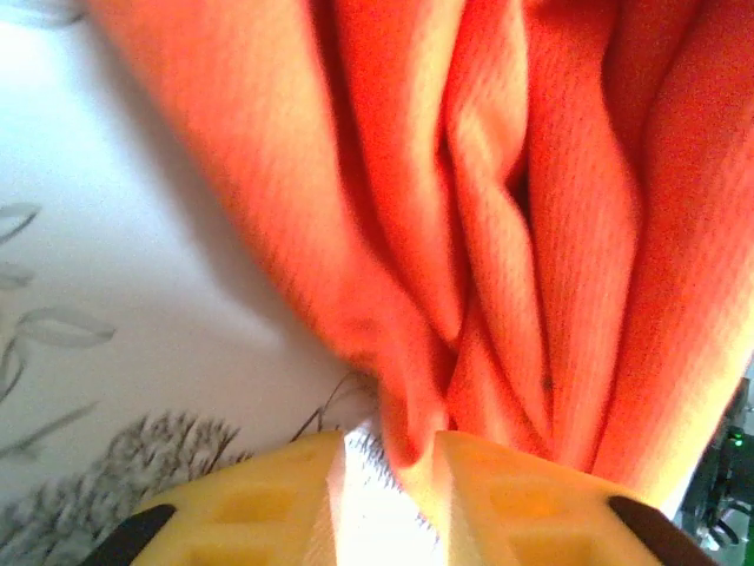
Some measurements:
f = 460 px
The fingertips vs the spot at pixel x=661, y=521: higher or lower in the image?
Higher.
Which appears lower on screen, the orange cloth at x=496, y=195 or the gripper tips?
The gripper tips.
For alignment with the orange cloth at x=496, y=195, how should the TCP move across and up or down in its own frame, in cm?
1.8 cm right, then 5.1 cm up.
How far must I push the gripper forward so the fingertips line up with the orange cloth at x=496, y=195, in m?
~0.007 m.
